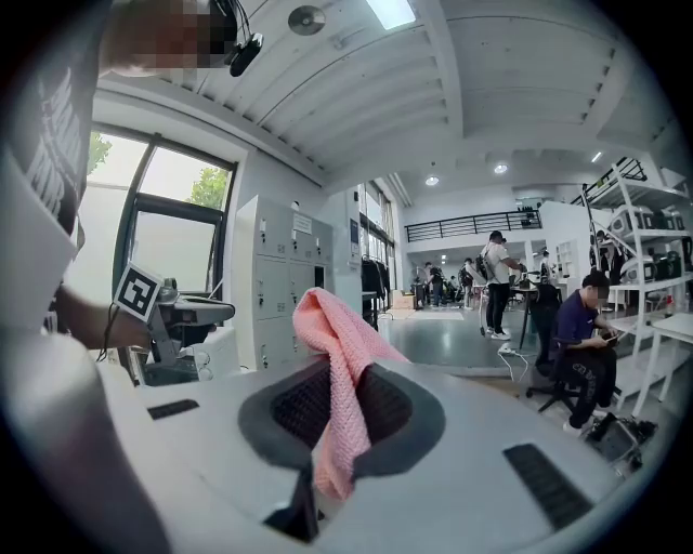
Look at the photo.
### What distance is the spot at pixel x=343, y=167 from the camera at?
Around 2.1m.

### Find the distance between the spot at pixel x=474, y=338 and the camera.
Around 2.0m.

### What distance is the spot at pixel x=355, y=177 from the camera at?
Around 2.0m.

